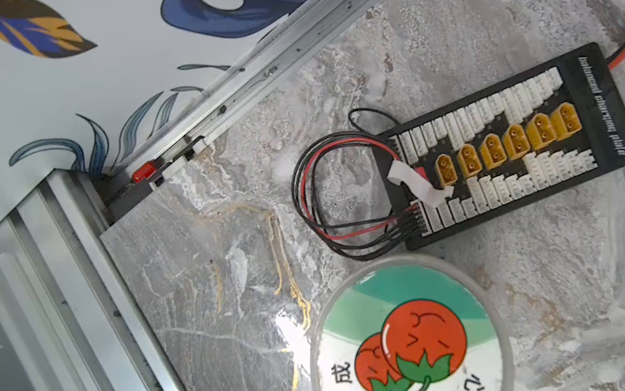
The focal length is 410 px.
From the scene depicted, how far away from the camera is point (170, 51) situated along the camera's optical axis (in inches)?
10.25

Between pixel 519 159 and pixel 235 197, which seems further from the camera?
pixel 235 197

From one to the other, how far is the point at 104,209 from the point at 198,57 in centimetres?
12.9

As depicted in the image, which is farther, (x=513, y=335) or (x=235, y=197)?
(x=235, y=197)

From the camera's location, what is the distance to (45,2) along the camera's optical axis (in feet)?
0.660

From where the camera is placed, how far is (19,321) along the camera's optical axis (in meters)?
0.308

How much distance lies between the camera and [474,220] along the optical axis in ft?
0.720

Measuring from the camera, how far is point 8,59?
21.5 cm

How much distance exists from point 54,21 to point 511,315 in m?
0.274

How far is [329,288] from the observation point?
255 mm

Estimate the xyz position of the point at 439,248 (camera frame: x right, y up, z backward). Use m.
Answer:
(0.078, -0.030, -0.238)

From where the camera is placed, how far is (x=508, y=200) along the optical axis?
21.5 cm

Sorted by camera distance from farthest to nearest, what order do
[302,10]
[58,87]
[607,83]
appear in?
[302,10] → [58,87] → [607,83]

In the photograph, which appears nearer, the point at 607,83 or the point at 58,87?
the point at 607,83

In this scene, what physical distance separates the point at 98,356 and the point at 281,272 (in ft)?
0.454

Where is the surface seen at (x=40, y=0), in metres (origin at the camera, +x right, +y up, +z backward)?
(-0.117, 0.079, -0.200)

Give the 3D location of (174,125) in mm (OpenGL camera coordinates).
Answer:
(-98, 47, -317)

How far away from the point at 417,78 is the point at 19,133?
0.769ft

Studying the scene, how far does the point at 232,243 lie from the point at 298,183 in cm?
6.0

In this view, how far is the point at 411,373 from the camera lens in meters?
0.155

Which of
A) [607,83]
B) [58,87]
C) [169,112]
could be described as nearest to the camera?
[607,83]

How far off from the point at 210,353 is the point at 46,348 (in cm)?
11.7

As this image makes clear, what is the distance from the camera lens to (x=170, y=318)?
0.283m
